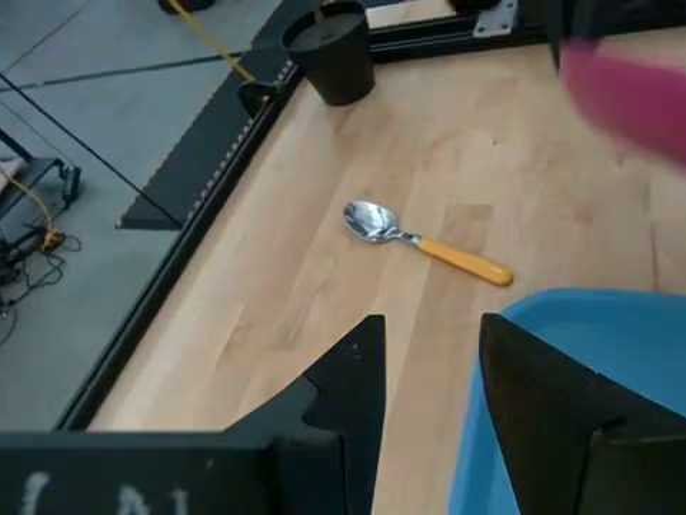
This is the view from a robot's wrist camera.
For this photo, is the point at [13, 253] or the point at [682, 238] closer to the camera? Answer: the point at [682, 238]
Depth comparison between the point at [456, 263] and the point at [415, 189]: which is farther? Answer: The point at [415, 189] is further away.
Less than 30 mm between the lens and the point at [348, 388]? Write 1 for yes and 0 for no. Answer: 0
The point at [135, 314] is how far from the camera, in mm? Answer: I'd estimate 534 mm.
